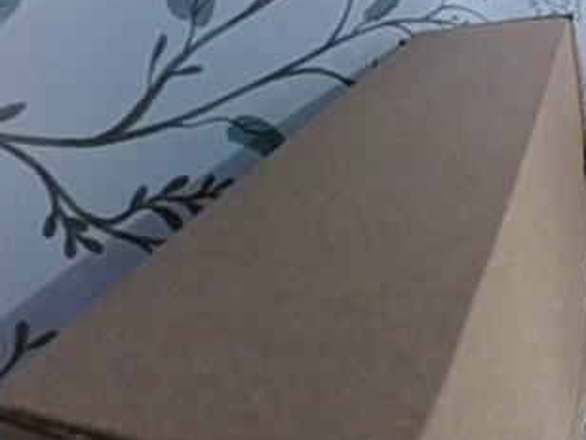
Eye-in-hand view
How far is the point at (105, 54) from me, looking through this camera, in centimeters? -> Approximately 11.6 cm
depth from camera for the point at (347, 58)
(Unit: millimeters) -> Approximately 175 mm
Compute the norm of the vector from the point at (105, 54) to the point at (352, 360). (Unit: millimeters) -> Approximately 80 mm
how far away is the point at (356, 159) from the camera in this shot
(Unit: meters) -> Approximately 0.113 m
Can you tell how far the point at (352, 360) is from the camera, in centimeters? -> Approximately 6.5 cm
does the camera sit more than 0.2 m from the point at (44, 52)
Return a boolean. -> False
